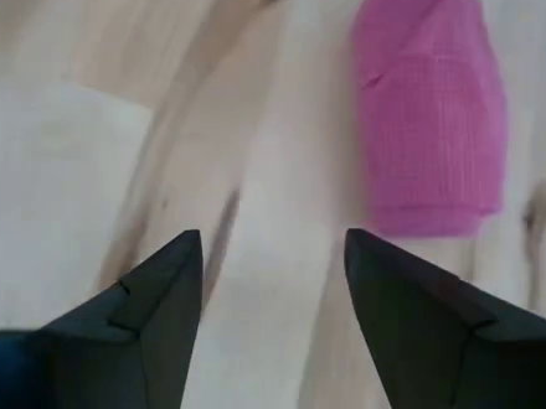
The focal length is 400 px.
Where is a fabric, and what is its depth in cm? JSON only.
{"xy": [426, 66], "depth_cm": 15.6}
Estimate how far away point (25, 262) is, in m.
0.148
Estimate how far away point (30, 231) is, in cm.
15.0
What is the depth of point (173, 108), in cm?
16.8
